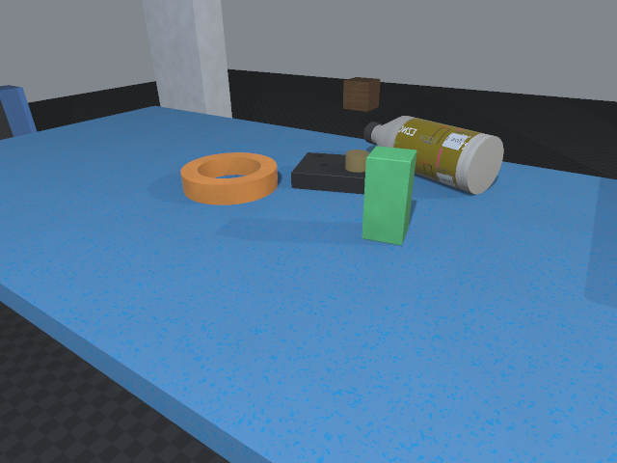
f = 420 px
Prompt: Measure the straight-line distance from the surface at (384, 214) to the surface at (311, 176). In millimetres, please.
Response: 144

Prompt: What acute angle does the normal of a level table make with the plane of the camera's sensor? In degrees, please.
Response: 28

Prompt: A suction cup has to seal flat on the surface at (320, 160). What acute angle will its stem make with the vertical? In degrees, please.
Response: 1

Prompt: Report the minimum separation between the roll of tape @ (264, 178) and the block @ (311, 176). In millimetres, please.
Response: 18

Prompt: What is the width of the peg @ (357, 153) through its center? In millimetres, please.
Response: 28

